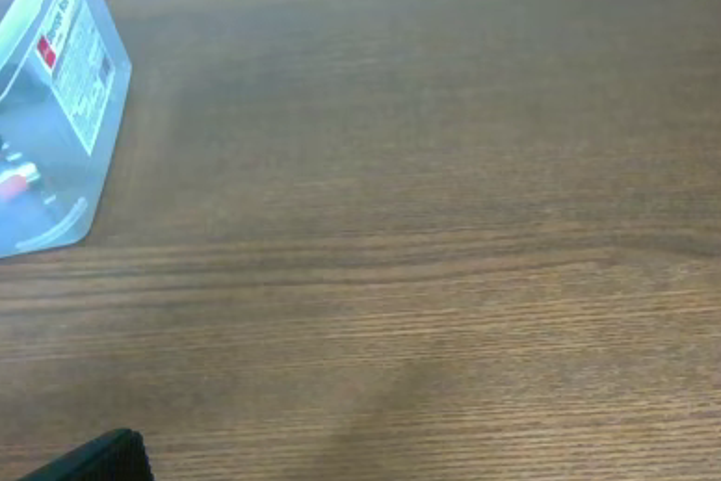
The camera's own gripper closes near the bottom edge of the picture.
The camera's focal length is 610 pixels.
<question>Up or down in the image to point at the white label at pixel x=73, y=51? Answer in JSON.</question>
<answer>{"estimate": "up"}</answer>
<question>Tell me how much farther the gripper must advance to line up with the white label at pixel x=73, y=51. Answer in cm. Answer in JSON.</question>
<answer>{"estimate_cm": 23.8}</answer>
<question>left or right for the white label at pixel x=73, y=51
Answer in JSON.</question>
<answer>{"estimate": "left"}</answer>
